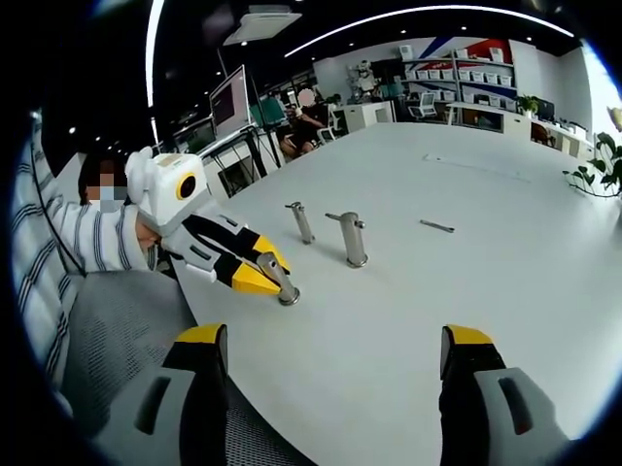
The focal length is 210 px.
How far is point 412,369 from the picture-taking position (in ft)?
0.429

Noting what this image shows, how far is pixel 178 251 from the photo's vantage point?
0.160 m

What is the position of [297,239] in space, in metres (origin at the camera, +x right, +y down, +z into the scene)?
(-0.040, 0.003, 0.313)

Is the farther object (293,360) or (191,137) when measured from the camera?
(191,137)

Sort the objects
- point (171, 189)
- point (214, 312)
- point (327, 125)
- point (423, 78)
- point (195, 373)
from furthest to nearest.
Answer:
point (423, 78) > point (327, 125) > point (214, 312) > point (171, 189) > point (195, 373)

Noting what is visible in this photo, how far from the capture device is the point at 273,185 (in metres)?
0.539

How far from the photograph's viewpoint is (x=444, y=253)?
0.709 ft

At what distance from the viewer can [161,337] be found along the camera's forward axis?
173 mm

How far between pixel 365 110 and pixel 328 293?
3.544 metres

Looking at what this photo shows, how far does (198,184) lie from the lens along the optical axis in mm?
171

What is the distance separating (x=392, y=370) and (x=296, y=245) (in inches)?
8.44

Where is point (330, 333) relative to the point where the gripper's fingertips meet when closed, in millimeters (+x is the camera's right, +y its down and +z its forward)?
(2, 30, 54)

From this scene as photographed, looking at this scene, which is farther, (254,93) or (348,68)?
(348,68)

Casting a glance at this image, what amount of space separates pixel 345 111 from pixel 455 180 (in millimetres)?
3434

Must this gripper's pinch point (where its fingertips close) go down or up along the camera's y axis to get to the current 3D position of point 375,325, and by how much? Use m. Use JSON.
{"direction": "down", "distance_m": 0.020}

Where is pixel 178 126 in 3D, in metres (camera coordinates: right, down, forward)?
(-3.606, -2.733, 3.568)

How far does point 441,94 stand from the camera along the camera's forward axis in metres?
3.371

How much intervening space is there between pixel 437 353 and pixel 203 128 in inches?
229.50

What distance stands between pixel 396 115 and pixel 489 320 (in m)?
4.401

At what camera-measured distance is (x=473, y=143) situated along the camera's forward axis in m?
0.512

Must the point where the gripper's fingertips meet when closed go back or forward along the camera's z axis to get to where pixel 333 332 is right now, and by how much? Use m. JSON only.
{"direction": "forward", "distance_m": 0.054}

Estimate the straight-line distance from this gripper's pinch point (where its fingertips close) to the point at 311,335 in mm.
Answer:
68

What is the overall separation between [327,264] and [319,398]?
159 mm

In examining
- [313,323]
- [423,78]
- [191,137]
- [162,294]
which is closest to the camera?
[313,323]

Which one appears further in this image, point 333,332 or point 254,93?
point 254,93

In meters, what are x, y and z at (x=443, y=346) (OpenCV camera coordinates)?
(0.065, 0.060, 0.087)

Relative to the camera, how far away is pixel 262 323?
0.671 ft
